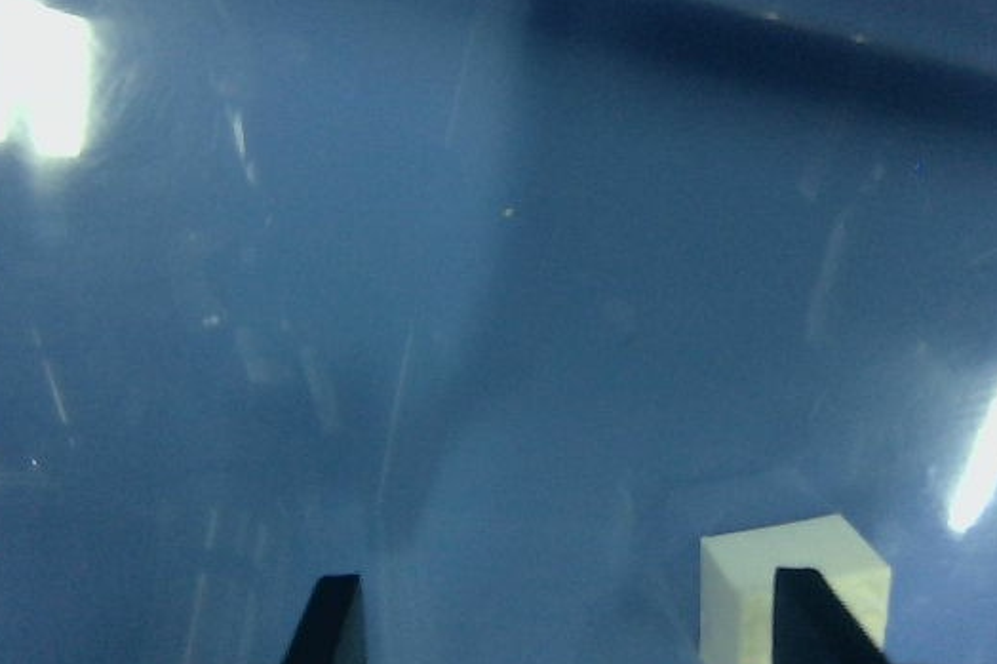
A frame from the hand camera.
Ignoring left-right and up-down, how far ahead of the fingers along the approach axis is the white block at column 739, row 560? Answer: It's 21 mm.
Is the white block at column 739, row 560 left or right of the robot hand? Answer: Right, as far as I can tell.
